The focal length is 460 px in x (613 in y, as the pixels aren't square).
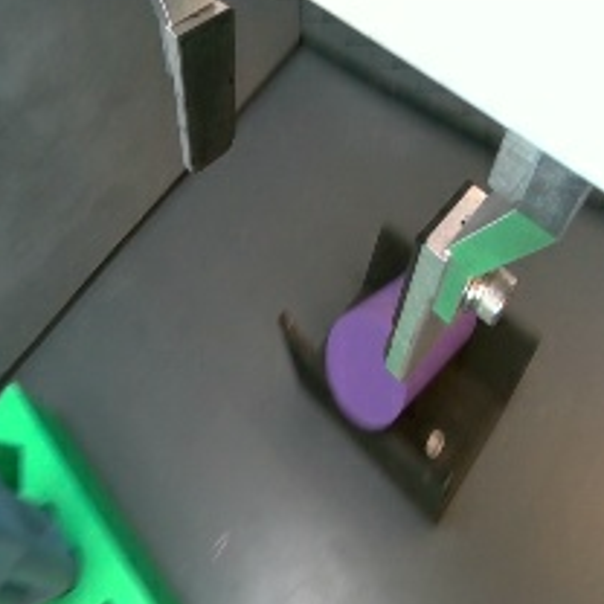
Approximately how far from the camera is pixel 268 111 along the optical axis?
18.58 inches

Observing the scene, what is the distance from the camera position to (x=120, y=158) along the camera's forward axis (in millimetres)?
422

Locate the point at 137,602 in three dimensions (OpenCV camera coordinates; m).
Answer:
(-0.095, 0.131, 0.252)

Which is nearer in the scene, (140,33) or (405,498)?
(405,498)

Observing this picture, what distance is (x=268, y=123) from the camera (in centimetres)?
46.4

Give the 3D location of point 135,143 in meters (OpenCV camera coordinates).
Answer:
(-0.160, -0.113, 0.428)

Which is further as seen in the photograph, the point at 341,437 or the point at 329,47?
the point at 329,47

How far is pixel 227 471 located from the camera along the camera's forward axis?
32.7 cm

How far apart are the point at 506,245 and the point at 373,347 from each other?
148mm

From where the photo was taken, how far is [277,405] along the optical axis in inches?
13.45

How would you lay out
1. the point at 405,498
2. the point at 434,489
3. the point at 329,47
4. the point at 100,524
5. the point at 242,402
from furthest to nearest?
the point at 329,47
the point at 242,402
the point at 405,498
the point at 100,524
the point at 434,489

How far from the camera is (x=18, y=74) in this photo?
1.256ft

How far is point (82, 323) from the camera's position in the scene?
15.91 inches

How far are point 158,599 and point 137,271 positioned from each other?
23.0 centimetres

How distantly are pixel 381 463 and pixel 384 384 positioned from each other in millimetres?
69

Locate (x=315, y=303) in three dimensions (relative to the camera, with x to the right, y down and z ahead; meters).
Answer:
(0.010, 0.001, 0.371)

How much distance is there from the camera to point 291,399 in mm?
341

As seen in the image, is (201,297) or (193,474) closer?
(193,474)

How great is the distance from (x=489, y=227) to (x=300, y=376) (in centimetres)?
23.7

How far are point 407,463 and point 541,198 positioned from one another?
0.181 meters

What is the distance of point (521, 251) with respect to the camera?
0.095 metres

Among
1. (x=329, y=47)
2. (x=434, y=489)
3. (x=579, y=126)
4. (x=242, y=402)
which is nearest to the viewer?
(x=579, y=126)

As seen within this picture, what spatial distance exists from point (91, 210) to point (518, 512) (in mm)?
390
